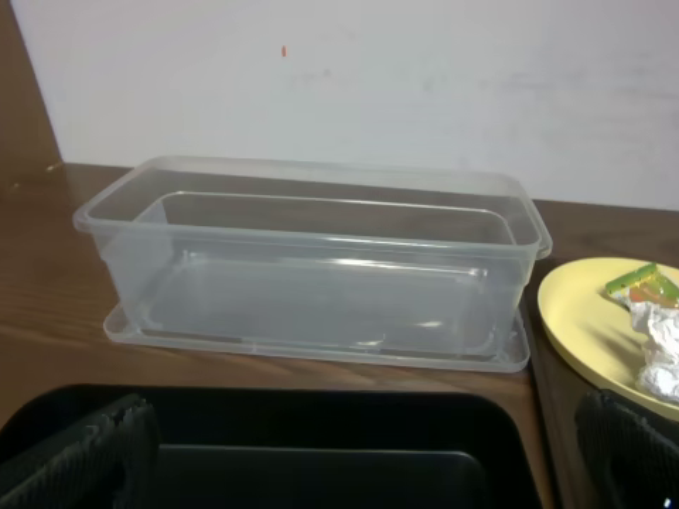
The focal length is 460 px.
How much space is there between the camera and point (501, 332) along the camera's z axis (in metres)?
0.33

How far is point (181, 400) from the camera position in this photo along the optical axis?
0.874 ft

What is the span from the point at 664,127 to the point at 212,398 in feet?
1.85

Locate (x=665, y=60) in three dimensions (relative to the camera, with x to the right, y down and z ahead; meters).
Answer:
(0.356, -0.213, 0.478)

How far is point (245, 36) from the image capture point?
554 millimetres

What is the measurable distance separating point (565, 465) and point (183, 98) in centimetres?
58.4

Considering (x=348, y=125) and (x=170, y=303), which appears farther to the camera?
(x=348, y=125)

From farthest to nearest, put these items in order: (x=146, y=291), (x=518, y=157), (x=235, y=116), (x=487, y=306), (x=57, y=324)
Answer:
(x=235, y=116) > (x=518, y=157) > (x=57, y=324) > (x=146, y=291) > (x=487, y=306)

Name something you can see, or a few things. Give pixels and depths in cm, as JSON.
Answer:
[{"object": "black tray", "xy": [331, 423], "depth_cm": 26.7}, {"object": "plate", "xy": [580, 306], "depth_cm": 38.2}, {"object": "tub", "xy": [318, 255], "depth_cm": 31.2}]

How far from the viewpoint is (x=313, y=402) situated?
262 millimetres

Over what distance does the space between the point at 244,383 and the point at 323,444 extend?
78 mm

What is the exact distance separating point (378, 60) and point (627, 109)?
0.29m

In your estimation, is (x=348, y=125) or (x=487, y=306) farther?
(x=348, y=125)

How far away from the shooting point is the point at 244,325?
0.36 meters

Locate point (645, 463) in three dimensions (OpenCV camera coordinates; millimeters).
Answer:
(50, 34, 72)

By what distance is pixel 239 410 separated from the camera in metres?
0.27

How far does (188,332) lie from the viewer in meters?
0.36

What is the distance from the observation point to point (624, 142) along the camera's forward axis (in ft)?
1.73
